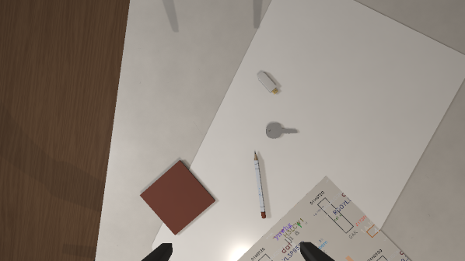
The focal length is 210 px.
the tile at x=177, y=197 left-right offset relative to the gripper:
left by 9.4 centimetres
planar fingertip move to the plug at x=267, y=82:
right by 5.4 centimetres, up by 17.3 centimetres
forward distance from the jaw tips along the tool axis to the tile at x=177, y=197:
22.0 centimetres
TCP to the sheet of paper at x=350, y=248 along tool axis:
22.8 centimetres
lateral correction for the pencil at x=260, y=186:
right
end effector line-up move for the key at x=277, y=130:
right by 7.1 centimetres, up by 9.7 centimetres
depth at the plug at x=267, y=82:
34.3 centimetres
